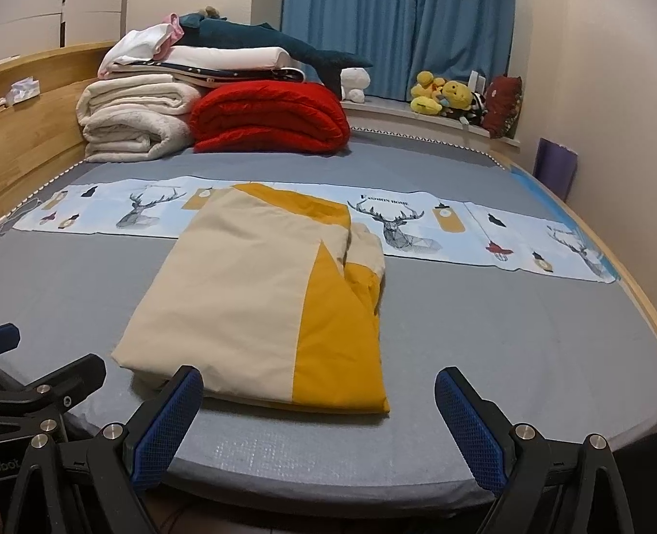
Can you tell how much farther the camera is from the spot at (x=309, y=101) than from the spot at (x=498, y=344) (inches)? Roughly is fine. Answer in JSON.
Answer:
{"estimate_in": 19}
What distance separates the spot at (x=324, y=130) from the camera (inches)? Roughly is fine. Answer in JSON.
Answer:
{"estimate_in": 37}
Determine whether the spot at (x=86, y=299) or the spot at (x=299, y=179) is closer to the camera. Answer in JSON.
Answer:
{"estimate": "spot at (x=86, y=299)"}
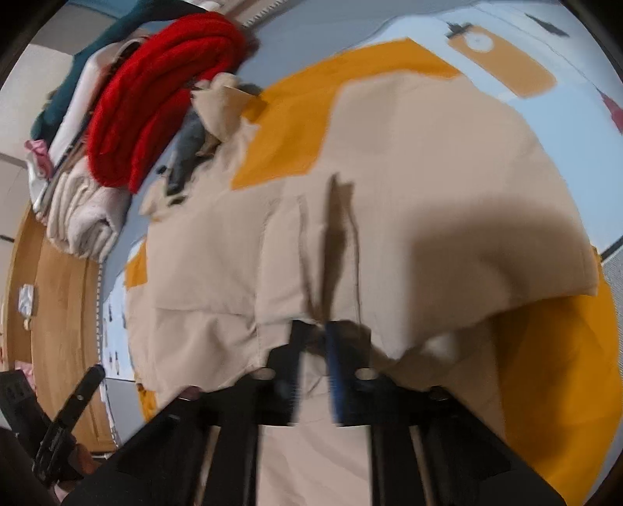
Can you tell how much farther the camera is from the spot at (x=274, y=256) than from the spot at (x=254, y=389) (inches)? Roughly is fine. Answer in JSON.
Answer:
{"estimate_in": 2}
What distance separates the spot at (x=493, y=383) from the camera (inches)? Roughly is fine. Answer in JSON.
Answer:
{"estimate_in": 3}
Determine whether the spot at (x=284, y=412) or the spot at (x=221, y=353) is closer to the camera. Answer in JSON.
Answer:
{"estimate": "spot at (x=284, y=412)"}
